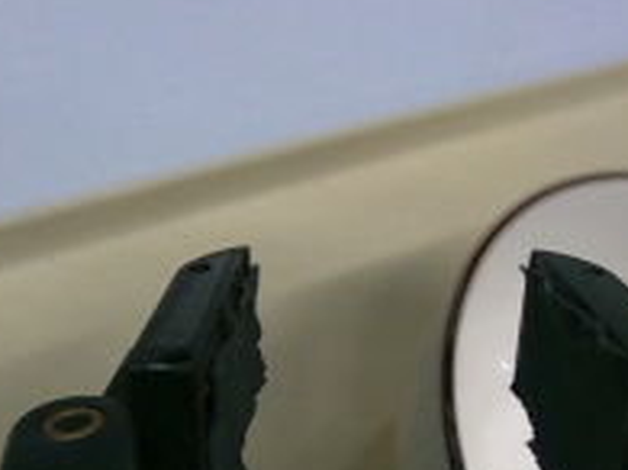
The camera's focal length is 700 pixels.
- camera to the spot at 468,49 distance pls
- 27 centimetres
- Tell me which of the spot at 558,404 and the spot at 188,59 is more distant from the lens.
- The spot at 188,59
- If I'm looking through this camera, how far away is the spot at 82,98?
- 21 centimetres
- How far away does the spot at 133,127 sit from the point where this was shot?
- 21 centimetres
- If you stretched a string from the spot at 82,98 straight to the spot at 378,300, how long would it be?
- 10 centimetres
